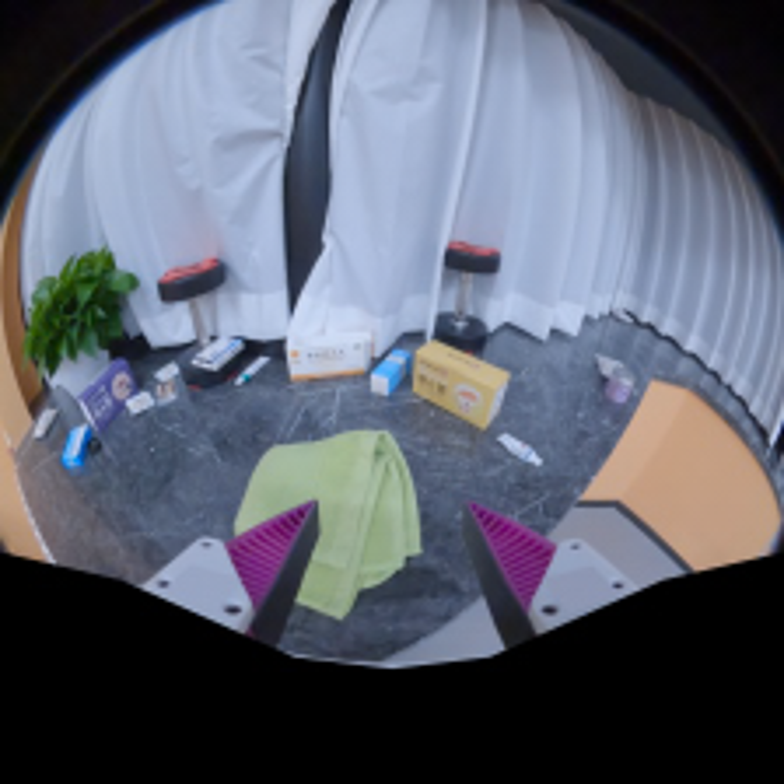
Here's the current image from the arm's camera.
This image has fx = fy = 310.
**In the robot's view, is the tan box seen at (470, 386) narrower than 8.7 cm?**
no

**The tan box seen at (470, 386) is fixed in place. Closer to the camera or farther from it: which way does the pale yellow-green towel seen at (362, 484) have to go to reach it?**
farther

